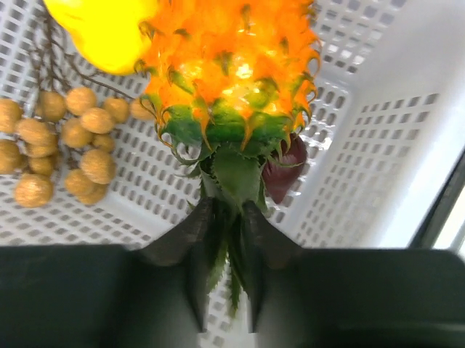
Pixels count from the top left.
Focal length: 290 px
how much left or right till im lined up with the brown balls
Report lengths in centimetres. Answer: left 12.7 cm
How much space is there between your fingertips and the orange fruit (centimetres)? Answer: 7.4 cm
How much farther forward along the gripper's axis is the brown balls than the fingertips (centimetres)? Answer: 7.8 cm
